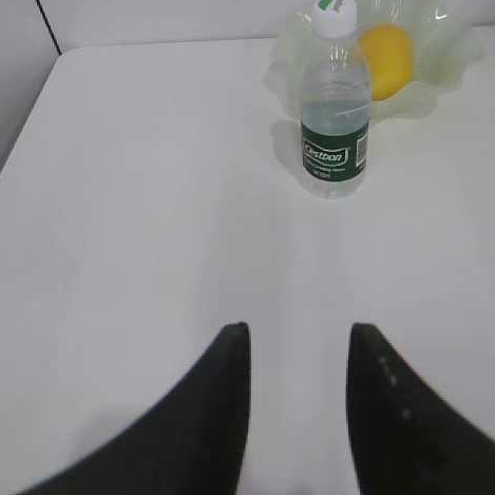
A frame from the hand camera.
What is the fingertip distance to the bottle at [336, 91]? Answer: 12 in.
